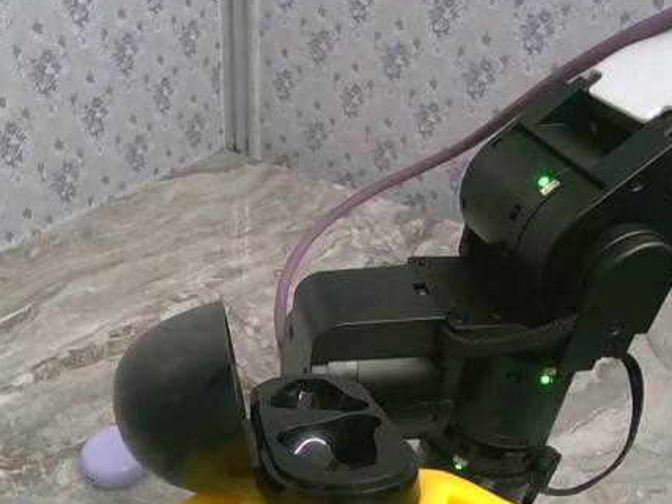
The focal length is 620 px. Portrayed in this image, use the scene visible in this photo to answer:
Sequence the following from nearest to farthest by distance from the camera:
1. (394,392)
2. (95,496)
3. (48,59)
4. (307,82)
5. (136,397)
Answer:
(136,397) < (394,392) < (95,496) < (48,59) < (307,82)

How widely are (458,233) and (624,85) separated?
21.10 inches

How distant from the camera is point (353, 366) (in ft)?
0.76

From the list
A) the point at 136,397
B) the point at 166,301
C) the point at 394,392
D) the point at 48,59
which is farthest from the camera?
the point at 48,59

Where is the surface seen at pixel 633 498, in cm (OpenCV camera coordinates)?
(21.5, 17.8, 43.5)

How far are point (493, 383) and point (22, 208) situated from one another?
0.63 metres

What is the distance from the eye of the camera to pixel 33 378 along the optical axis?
50.1 cm

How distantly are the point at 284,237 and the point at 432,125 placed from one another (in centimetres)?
26.3

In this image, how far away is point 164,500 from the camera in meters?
0.41

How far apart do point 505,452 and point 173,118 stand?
2.406 ft

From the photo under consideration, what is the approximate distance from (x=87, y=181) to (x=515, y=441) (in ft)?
2.18

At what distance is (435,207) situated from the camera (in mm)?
881

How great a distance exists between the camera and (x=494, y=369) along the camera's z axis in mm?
249

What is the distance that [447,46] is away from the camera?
0.78m

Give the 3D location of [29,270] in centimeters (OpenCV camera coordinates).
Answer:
(-31.9, 1.9, 63.7)

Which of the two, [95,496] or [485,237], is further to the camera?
[95,496]

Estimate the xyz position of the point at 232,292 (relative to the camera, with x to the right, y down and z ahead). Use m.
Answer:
(-0.106, 0.041, 0.628)

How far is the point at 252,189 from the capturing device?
0.84 m

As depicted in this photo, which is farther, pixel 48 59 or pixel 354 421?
pixel 48 59

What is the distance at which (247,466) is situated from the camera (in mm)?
72

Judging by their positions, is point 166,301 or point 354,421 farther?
point 166,301

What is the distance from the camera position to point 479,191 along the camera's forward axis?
0.25 m

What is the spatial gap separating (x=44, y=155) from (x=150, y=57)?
0.20m
